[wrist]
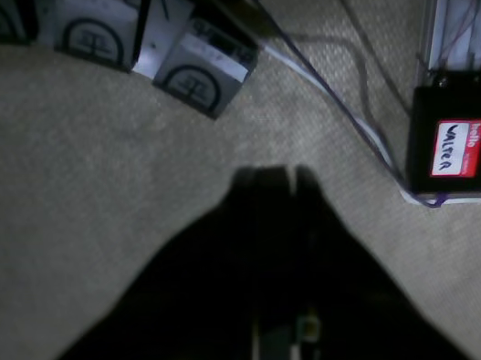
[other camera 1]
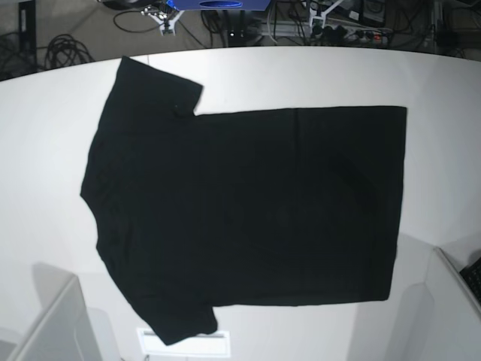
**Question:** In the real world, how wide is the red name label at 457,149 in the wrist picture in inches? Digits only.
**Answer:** 2.3

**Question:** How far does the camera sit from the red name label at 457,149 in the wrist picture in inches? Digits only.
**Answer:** 23.1

